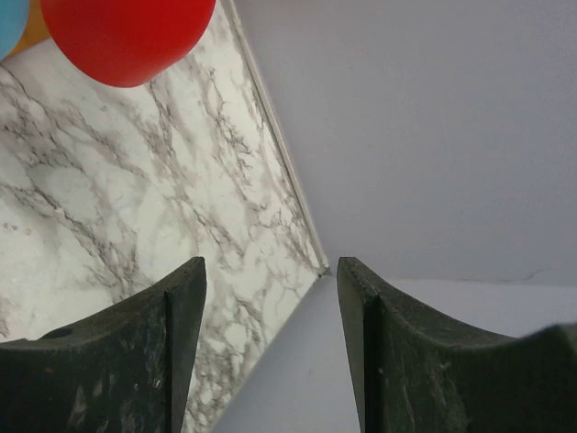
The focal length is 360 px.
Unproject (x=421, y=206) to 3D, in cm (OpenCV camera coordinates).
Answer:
(24.2, -1.7, 65.4)

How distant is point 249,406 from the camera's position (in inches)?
23.04

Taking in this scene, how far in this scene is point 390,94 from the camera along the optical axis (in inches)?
22.93

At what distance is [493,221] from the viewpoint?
0.602 metres

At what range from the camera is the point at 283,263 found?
699 millimetres

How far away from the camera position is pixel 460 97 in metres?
0.534

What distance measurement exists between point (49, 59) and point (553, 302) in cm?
77.4

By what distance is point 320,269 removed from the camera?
0.805 meters

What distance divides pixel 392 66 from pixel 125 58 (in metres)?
0.447

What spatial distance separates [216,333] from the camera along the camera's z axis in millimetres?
552

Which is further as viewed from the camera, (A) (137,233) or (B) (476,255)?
(B) (476,255)

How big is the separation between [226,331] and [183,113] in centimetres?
34.0

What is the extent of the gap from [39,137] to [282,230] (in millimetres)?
427

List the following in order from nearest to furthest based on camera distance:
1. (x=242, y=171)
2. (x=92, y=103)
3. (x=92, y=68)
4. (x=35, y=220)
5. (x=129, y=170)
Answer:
(x=92, y=68) < (x=35, y=220) < (x=92, y=103) < (x=129, y=170) < (x=242, y=171)

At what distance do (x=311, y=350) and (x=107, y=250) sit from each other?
404 mm

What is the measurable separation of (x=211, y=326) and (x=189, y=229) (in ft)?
0.496

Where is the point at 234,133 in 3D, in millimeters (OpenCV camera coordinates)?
(-91, -139, 608)

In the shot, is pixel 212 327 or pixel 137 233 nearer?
pixel 137 233

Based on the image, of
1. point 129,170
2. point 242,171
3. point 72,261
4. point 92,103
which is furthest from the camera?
point 242,171

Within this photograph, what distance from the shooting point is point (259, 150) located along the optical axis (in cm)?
65.9

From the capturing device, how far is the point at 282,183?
2.323 ft

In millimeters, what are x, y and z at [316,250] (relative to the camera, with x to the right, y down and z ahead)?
(63, 76, 799)

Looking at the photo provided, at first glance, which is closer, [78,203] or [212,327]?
[78,203]
